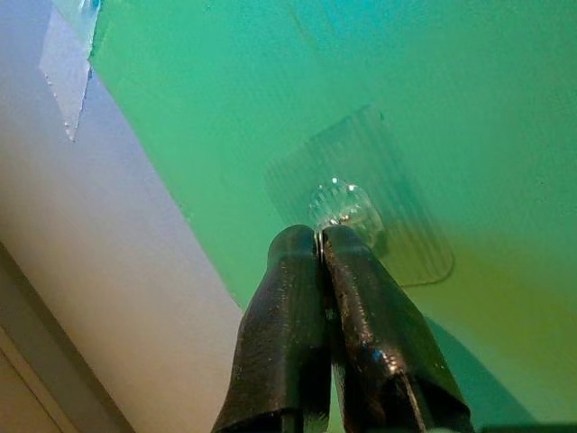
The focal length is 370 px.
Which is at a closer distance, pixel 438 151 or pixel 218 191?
pixel 438 151

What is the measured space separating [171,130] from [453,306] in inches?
4.94

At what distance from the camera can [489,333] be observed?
0.336 feet

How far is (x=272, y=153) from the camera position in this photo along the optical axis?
0.123m

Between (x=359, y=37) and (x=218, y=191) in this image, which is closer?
(x=359, y=37)

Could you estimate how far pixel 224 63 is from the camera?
0.118 metres

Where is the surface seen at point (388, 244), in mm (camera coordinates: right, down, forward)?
(30, 10, 110)

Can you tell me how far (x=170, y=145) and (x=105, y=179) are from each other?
0.329 feet

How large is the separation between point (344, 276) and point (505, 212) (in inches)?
1.71

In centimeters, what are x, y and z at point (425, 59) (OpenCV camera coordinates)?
(3.1, -3.5, 8.2)

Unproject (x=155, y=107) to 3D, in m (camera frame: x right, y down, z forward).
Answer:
(-0.057, -0.045, 0.155)

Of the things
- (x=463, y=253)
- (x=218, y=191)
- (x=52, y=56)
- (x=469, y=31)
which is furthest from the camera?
(x=52, y=56)

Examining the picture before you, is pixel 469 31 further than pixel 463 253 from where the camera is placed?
No

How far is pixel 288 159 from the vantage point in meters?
0.120

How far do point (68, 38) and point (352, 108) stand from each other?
16.0 centimetres

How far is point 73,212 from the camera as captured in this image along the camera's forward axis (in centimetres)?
31.2

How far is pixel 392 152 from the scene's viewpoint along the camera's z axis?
0.318 ft

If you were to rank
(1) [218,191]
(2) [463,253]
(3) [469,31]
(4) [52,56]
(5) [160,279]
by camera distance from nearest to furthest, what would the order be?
(3) [469,31] → (2) [463,253] → (1) [218,191] → (4) [52,56] → (5) [160,279]

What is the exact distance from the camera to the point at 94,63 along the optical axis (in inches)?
6.83

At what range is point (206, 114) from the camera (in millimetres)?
135

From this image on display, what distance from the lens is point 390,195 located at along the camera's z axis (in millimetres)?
103

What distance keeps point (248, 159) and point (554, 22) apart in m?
0.092

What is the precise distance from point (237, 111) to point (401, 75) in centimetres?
5.8
